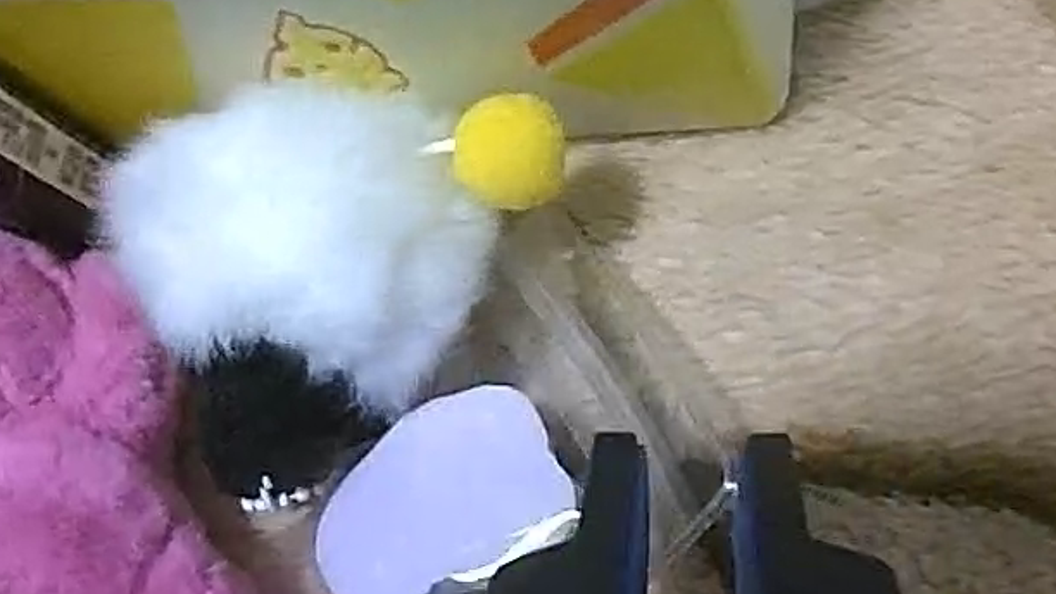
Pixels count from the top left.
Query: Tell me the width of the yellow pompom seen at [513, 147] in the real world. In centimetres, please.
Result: 1.5 cm.
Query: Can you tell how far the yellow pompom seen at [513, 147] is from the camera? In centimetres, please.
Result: 13.4 cm.
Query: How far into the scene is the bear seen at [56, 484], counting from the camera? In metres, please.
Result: 0.129 m.
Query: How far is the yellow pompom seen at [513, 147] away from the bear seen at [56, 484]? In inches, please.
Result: 3.3 in.
